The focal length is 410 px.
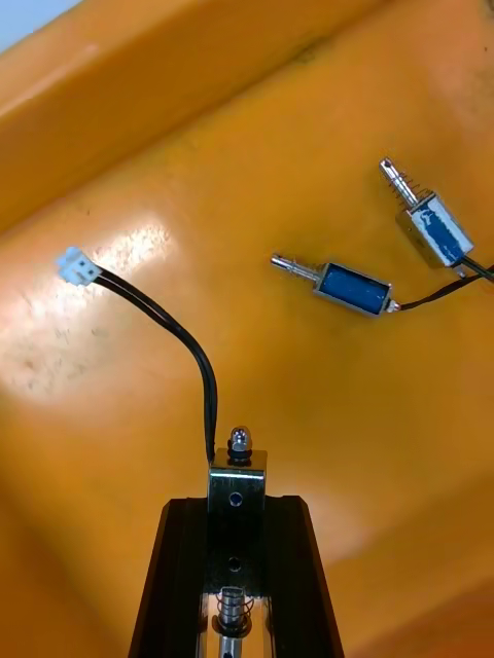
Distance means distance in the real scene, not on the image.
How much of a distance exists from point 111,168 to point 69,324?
72 mm

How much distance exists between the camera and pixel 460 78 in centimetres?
17.4

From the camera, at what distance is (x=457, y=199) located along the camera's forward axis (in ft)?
0.592

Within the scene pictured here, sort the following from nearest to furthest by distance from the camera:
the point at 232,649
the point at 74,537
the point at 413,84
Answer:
the point at 232,649
the point at 413,84
the point at 74,537

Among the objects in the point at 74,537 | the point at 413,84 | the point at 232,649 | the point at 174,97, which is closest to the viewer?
the point at 232,649

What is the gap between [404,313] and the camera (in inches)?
7.34

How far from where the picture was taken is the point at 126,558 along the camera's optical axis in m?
0.199

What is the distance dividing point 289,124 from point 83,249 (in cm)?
10.6

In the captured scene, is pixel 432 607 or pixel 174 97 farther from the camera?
pixel 432 607

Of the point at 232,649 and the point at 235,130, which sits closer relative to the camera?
the point at 232,649

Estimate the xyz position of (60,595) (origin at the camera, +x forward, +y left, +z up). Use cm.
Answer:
(19.6, 8.7, -13.6)

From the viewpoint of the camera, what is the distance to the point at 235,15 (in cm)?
12.4

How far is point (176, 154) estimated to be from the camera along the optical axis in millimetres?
176

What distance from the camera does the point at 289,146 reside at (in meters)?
0.176

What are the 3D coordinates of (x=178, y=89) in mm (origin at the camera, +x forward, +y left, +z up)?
(145, 21, 83)

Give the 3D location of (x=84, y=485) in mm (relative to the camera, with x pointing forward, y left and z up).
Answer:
(194, 73, -80)

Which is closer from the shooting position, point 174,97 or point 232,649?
point 232,649

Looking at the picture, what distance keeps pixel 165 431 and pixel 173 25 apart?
158 millimetres

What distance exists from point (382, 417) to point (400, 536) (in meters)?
0.064

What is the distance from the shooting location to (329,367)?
18.9 cm

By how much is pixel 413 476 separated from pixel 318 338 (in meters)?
0.085

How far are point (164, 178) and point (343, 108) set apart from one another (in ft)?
0.275

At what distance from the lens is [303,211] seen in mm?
180
